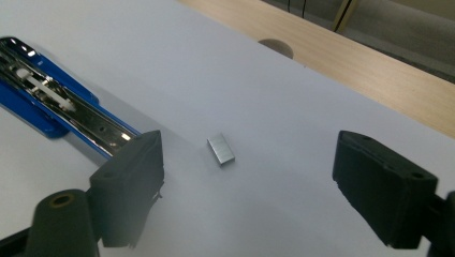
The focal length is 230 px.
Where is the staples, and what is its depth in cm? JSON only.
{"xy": [221, 149], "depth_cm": 18.0}
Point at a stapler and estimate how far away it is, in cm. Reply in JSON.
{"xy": [48, 107], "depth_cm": 16.6}
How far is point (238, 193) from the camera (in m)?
0.170
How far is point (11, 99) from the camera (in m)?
0.195
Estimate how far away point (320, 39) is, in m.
0.292
